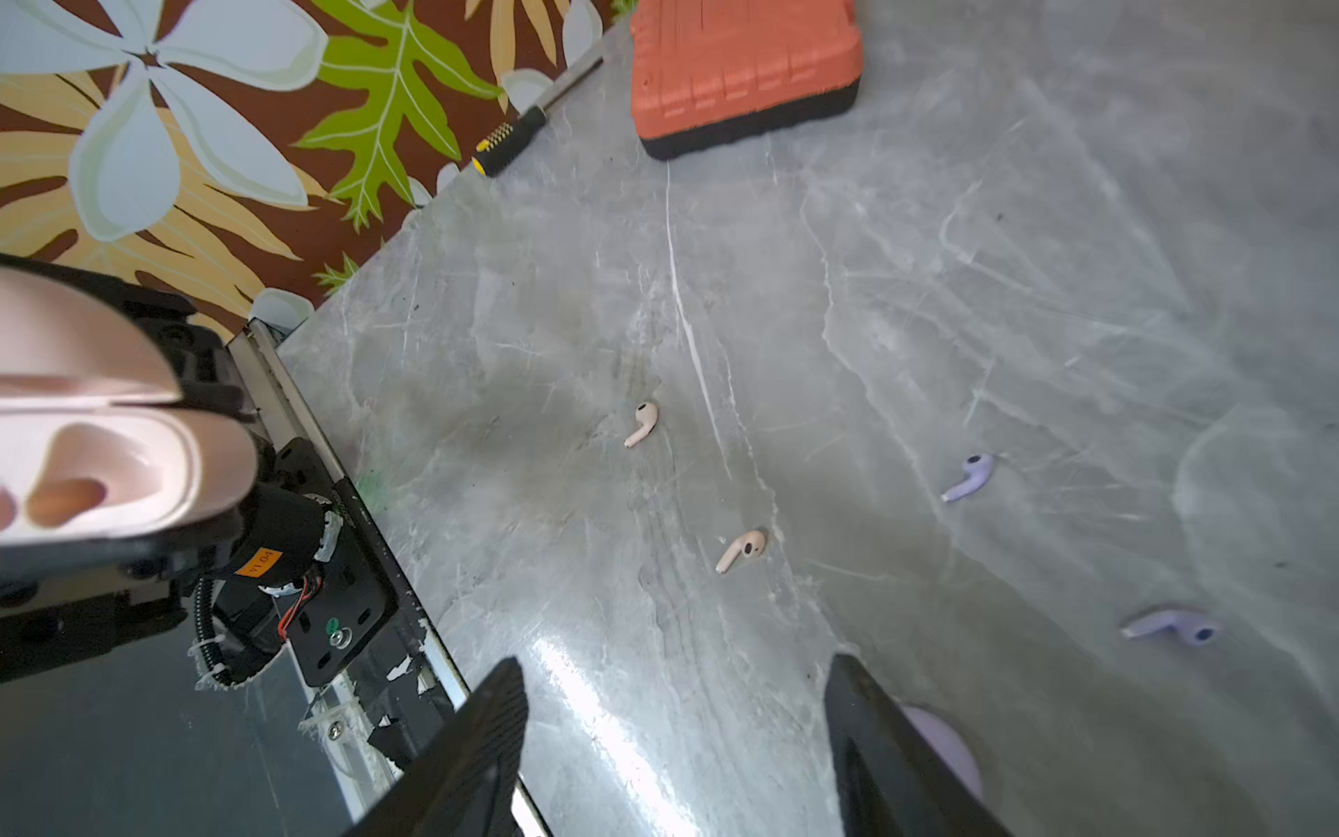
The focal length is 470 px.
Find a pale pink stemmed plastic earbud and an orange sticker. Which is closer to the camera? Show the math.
Pale pink stemmed plastic earbud: pixel (750, 542), depth: about 27.0 cm
Orange sticker: pixel (267, 556), depth: about 31.1 cm
Compare the depths: 27.0 < 31.1
Closer to the camera: pale pink stemmed plastic earbud
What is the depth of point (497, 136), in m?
0.495
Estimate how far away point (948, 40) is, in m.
0.404
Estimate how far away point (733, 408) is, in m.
0.320
